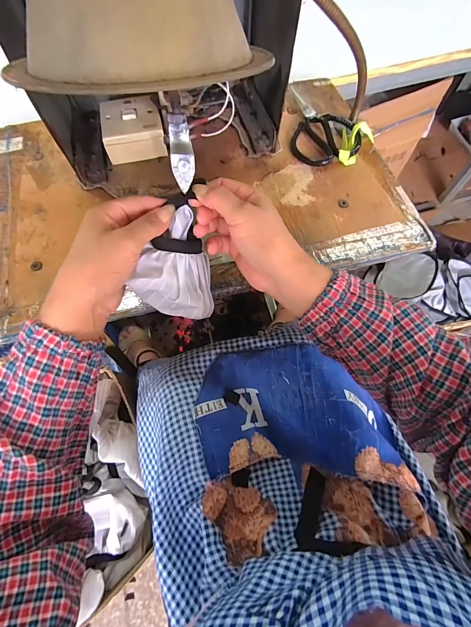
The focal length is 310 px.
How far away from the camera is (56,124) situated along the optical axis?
394mm

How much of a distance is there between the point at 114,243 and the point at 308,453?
0.38m

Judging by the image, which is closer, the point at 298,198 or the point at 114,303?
the point at 114,303

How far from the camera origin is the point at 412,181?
4.194 ft

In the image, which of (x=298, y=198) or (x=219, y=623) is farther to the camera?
(x=298, y=198)

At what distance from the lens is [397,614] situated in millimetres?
170

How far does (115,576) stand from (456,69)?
119.8 cm

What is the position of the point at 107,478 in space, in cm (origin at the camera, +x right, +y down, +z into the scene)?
(-20.9, 26.8, 49.7)

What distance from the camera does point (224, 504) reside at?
0.39 meters

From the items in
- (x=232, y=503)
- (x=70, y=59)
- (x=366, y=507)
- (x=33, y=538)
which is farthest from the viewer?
(x=232, y=503)

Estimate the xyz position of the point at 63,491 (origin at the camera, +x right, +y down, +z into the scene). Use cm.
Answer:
(-13.7, 14.2, 24.3)

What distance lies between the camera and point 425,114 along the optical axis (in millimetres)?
945

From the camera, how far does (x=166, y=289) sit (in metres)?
0.27

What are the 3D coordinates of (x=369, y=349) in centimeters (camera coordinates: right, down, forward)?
(11.7, 3.2, 26.8)

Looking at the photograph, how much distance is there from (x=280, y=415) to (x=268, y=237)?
0.921ft

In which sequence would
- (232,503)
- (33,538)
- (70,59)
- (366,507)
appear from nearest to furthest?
1. (70,59)
2. (33,538)
3. (366,507)
4. (232,503)

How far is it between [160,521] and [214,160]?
0.51m

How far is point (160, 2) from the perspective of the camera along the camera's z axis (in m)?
0.19

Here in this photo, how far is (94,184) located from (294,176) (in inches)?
11.66

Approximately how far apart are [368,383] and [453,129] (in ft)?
5.18

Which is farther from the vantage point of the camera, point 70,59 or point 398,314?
point 398,314

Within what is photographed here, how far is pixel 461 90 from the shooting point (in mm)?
1494

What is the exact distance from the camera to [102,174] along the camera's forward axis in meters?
0.46
